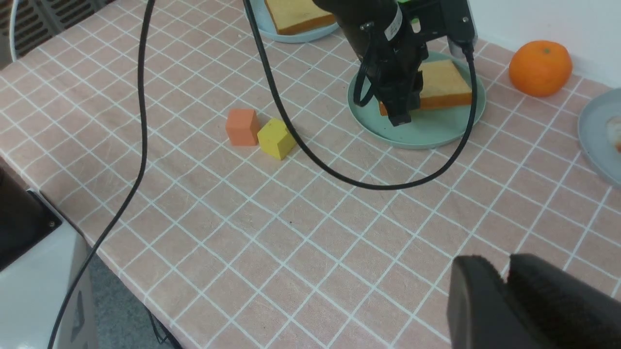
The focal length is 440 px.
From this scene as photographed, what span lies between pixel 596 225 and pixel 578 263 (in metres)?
0.06

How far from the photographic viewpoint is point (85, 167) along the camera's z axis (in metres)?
0.61

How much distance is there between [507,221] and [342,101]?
280mm

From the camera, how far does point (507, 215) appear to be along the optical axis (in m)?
0.51

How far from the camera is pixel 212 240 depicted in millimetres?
523

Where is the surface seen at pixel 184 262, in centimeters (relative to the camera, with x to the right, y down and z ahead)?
(-15.6, 9.3, 50.9)

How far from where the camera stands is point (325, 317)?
45.6cm

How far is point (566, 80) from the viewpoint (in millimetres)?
584

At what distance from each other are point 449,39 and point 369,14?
10.3cm

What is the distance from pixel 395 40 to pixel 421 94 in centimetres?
14.3

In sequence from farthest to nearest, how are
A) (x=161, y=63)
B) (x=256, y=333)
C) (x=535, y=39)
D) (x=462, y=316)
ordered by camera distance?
(x=161, y=63) > (x=535, y=39) > (x=256, y=333) > (x=462, y=316)

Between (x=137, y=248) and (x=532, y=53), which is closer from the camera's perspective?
(x=137, y=248)

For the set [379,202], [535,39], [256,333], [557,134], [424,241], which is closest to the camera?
[256,333]

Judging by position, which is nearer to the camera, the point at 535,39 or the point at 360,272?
the point at 360,272

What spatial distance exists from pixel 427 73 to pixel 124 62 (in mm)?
497

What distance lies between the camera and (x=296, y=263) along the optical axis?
49.5 centimetres

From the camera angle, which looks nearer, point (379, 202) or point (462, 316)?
point (462, 316)

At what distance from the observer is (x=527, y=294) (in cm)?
9.7

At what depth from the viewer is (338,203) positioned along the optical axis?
537 mm

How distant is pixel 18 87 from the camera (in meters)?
0.73

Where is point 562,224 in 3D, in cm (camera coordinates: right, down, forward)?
(27.1, 4.7, 49.4)

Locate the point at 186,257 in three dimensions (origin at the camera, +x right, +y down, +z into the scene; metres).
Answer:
(-0.156, 0.087, 0.514)

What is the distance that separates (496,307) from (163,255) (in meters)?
0.49
